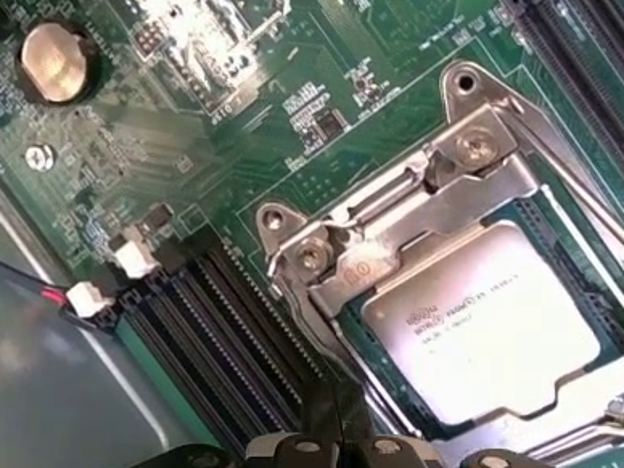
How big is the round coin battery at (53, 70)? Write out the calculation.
Real size ~ 2.0 cm
Edges: (53, 23), (53, 102)
Size in pixels = 102 - 23 = 79 px
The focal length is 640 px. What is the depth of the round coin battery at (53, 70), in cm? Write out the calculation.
Depth = focal length * real size / size in pixels = 640 * 2.0 / 79 = 16.2 cm
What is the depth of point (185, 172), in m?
0.167
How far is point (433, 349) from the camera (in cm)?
15.1
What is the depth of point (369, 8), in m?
0.142
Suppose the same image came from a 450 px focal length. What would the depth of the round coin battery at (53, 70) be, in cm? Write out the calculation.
Depth = focal length * real size / size in pixels = 450 * 2.0 / 79 = 11.4 cm
